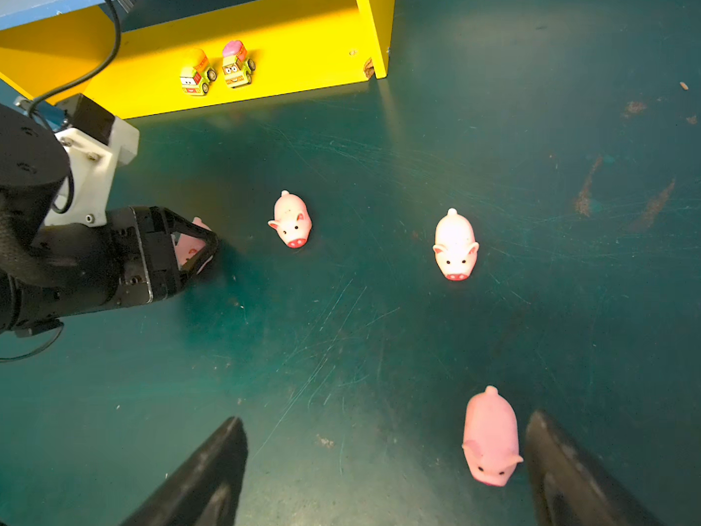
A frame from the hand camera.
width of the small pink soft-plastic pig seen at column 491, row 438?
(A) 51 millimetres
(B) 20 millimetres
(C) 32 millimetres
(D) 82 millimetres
C
